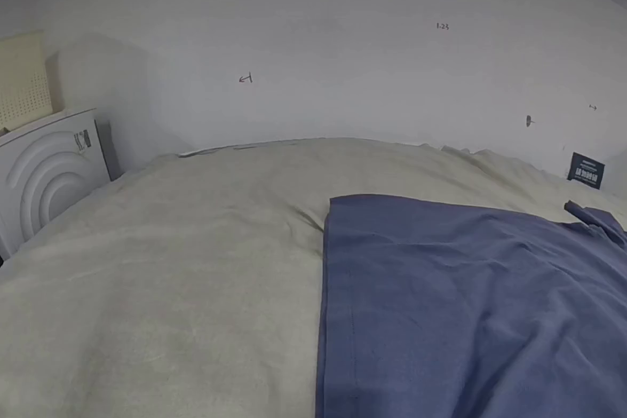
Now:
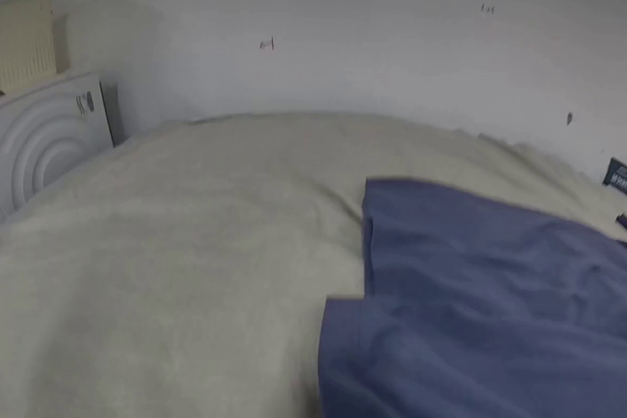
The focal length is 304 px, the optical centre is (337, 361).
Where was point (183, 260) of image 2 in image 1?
[192, 267]
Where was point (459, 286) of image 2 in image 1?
[395, 269]
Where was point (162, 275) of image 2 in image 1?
[177, 278]
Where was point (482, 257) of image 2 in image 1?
[418, 247]
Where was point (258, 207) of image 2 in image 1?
[245, 227]
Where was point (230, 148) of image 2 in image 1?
[219, 179]
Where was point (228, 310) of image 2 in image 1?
[228, 296]
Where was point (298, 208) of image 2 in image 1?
[276, 225]
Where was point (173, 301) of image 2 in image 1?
[187, 294]
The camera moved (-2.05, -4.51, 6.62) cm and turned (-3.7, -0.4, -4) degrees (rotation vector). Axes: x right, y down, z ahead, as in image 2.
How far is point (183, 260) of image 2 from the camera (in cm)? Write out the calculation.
In image 1: (192, 267)
Lens distortion: too large to triangulate
Depth ≈ 19.4 cm
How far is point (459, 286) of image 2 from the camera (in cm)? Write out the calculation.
In image 1: (395, 269)
Lens distortion: too large to triangulate
Depth ≈ 18.2 cm
